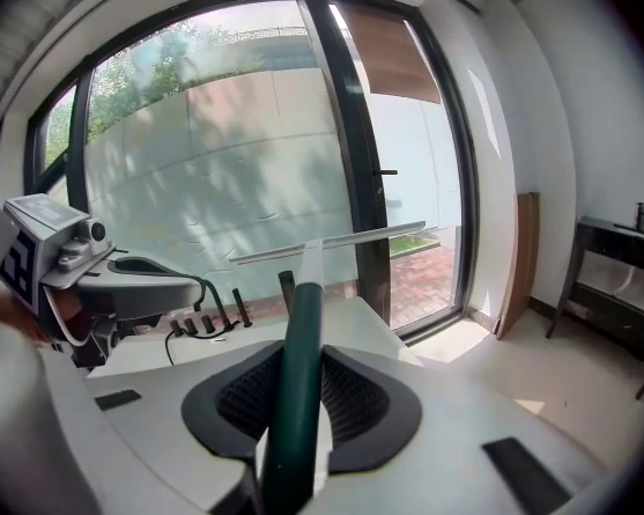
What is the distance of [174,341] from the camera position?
0.669 metres

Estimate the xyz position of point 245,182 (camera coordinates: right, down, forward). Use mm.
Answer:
(-342, -342, 711)

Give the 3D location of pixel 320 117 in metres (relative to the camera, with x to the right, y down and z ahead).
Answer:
(0.002, -0.657, 0.692)

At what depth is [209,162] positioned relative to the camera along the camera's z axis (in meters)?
0.646

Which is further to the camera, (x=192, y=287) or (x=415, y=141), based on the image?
(x=415, y=141)

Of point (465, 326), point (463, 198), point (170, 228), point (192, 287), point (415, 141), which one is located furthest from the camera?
point (465, 326)

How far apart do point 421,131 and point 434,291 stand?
1.084 meters

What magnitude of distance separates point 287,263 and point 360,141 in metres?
0.676

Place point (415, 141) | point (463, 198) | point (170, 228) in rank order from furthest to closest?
point (463, 198), point (415, 141), point (170, 228)

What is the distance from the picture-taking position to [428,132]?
79.6 centimetres

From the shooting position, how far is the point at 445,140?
83.1 centimetres

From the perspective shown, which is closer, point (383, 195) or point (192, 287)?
point (192, 287)

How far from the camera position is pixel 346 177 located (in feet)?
2.612

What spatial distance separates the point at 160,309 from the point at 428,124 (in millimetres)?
1291

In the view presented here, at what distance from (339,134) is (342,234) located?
1.592ft

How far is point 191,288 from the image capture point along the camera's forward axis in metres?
0.123

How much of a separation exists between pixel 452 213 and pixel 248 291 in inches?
51.89

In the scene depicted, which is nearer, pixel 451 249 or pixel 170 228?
pixel 170 228

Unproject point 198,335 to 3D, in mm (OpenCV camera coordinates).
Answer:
(-606, 386, 704)

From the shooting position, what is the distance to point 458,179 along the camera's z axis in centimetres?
92.0

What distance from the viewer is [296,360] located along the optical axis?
0.286 ft

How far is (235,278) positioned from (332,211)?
59.3cm

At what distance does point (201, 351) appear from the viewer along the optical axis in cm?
63.0
